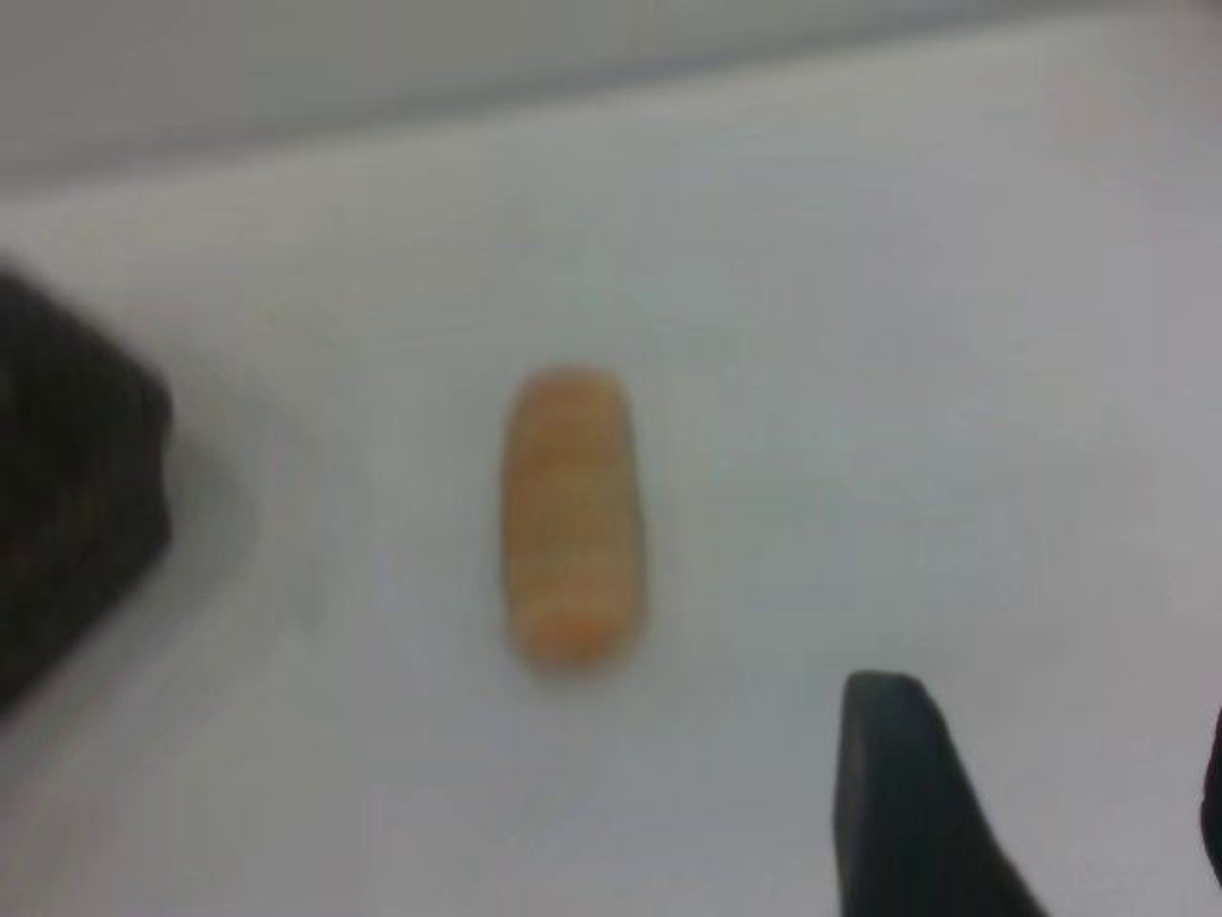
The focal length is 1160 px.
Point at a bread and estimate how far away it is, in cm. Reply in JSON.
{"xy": [569, 512], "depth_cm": 50.1}
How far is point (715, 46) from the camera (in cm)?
71.8
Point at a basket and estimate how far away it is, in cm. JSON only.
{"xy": [67, 497], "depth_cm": 51.2}
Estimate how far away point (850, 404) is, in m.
0.556
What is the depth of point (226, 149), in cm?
76.0
